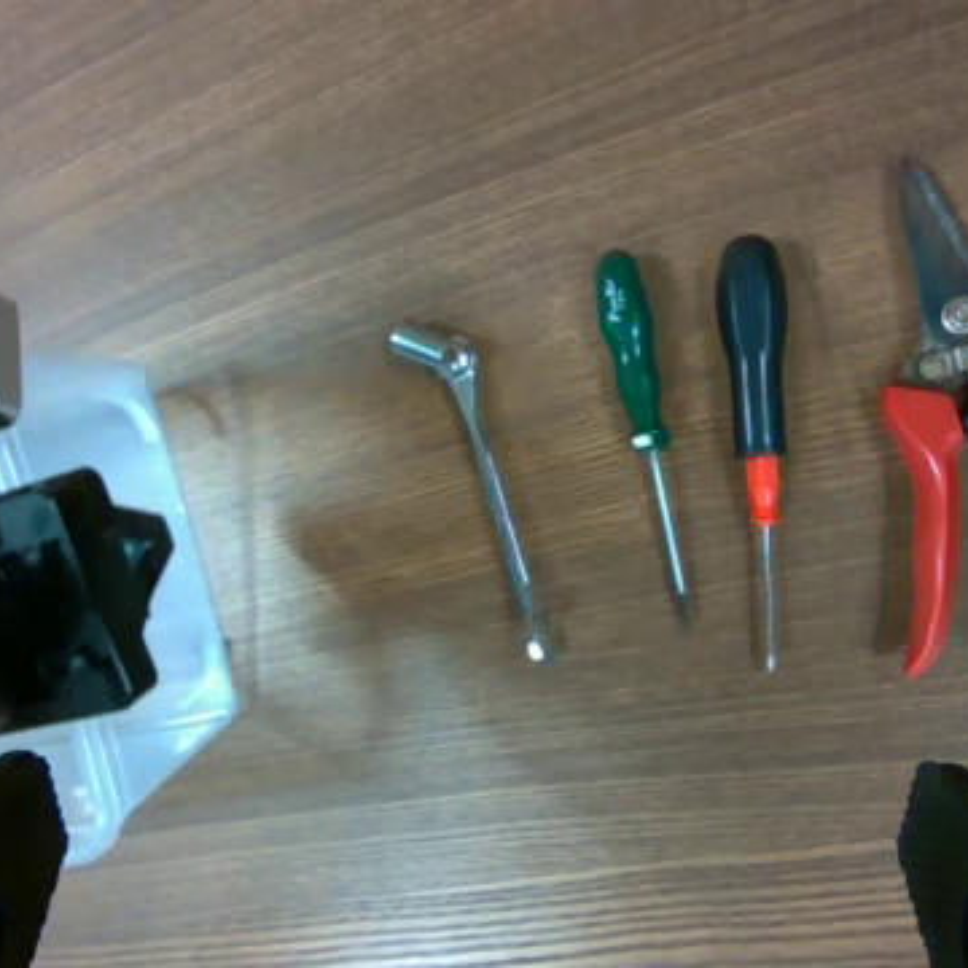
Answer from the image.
(1) How far is the tools at (x=751, y=340) in front of your fingers, counting only the direction they point?
A: 401 mm
B: 115 mm
C: 62 mm
D: 215 mm
Solution: D
(2) Figure out whether the tools at (x=751, y=340) lies left or right of the hand.
A: left
B: right
Solution: B
